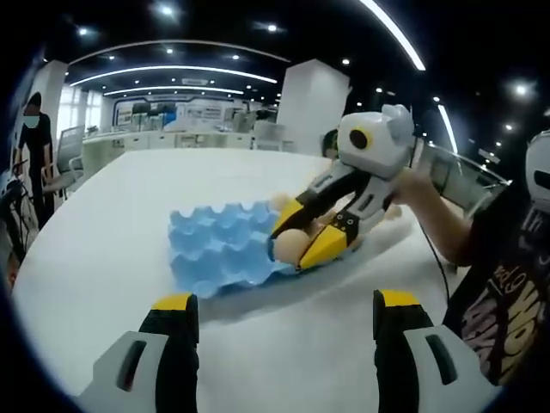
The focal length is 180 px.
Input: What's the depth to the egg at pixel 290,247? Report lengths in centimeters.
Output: 16.9 centimeters
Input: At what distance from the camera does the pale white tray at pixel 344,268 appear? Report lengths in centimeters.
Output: 22.4 centimeters
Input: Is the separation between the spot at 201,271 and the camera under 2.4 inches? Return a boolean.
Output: false
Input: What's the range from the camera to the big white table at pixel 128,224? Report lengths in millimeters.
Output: 211 millimeters
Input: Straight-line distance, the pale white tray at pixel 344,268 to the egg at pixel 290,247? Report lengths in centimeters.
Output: 10.3 centimeters
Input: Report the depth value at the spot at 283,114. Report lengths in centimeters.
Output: 357.5 centimeters
